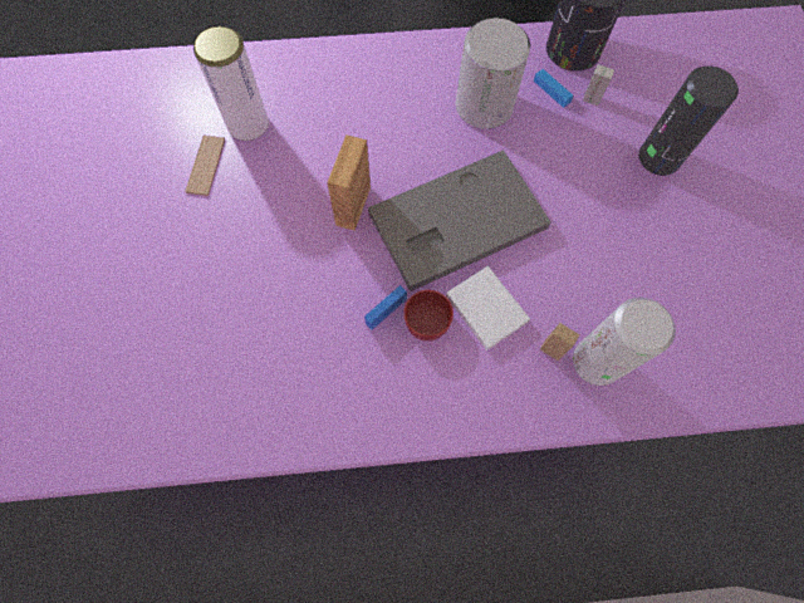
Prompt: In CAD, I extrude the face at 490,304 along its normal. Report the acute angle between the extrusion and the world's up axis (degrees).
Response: 0°

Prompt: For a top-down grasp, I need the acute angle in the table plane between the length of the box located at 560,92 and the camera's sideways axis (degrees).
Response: 50°

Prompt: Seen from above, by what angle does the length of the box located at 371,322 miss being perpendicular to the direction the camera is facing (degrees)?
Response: 43°

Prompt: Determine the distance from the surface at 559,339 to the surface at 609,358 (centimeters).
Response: 6 cm

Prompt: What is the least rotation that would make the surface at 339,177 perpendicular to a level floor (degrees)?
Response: 89°

